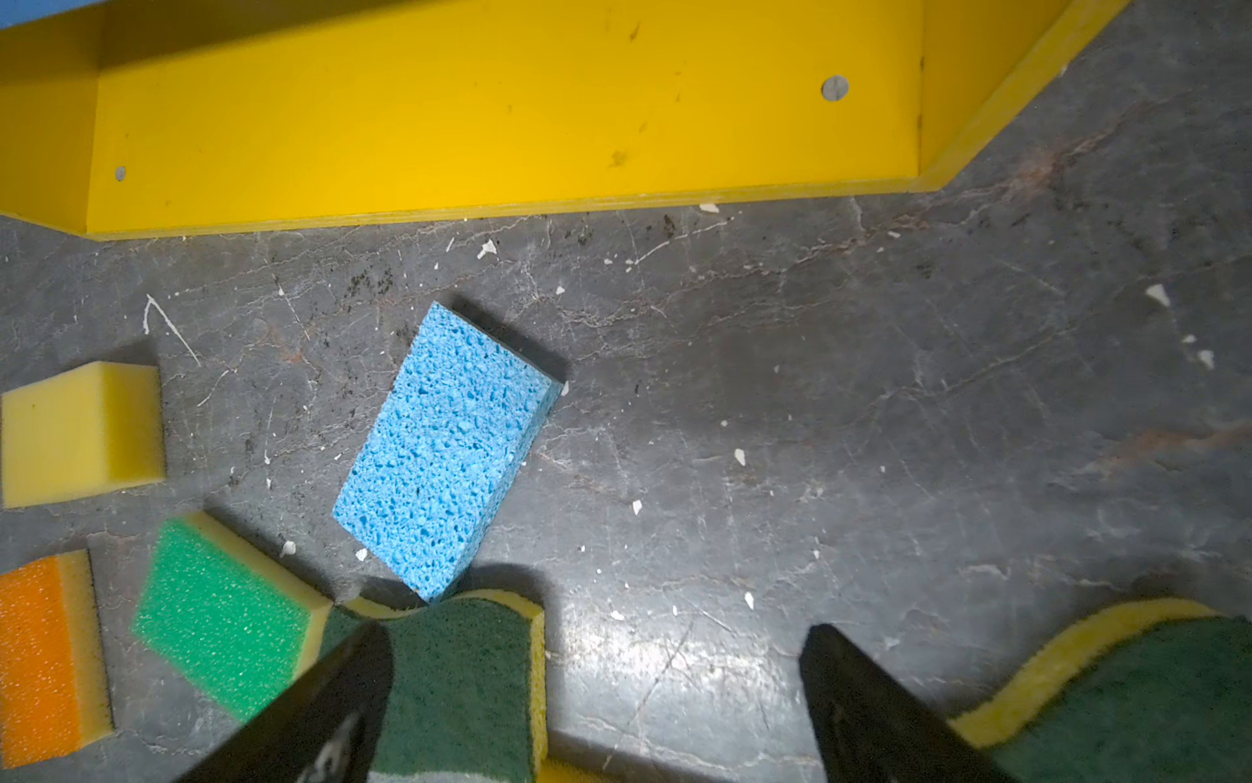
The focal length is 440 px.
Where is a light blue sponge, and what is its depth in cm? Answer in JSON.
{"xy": [467, 406], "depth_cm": 21.3}
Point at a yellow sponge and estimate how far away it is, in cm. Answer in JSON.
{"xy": [80, 422], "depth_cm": 26.3}
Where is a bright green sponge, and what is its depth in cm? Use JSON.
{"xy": [228, 615], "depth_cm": 23.9}
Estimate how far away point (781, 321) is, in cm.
18.8
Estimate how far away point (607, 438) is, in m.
0.21
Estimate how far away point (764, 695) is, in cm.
18.4
